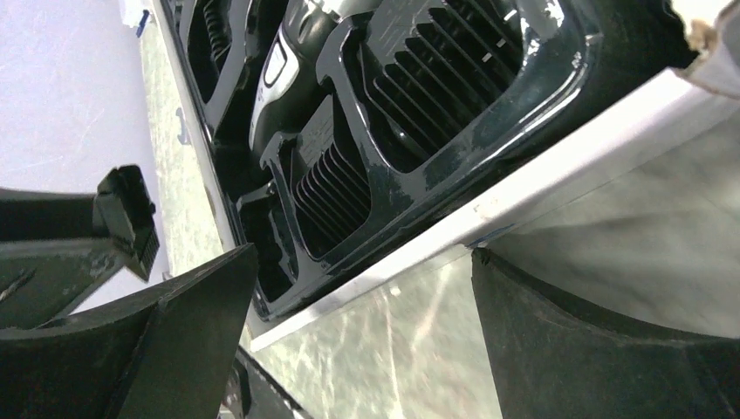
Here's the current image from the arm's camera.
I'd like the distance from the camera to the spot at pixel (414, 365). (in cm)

19.3

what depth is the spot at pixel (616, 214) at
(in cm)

11.3

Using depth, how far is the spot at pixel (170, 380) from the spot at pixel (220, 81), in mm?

155

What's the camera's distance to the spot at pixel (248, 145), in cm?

20.4

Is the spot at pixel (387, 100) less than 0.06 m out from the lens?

no

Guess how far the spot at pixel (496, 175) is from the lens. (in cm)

9.1

